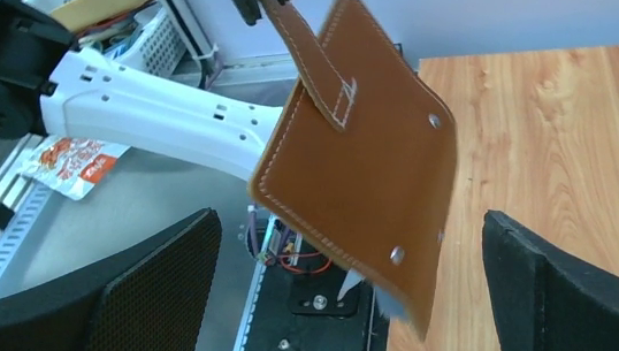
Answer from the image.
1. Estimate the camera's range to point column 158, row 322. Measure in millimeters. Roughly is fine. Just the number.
112
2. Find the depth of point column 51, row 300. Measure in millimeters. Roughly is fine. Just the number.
86
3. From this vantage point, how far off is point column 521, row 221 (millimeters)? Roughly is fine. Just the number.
480
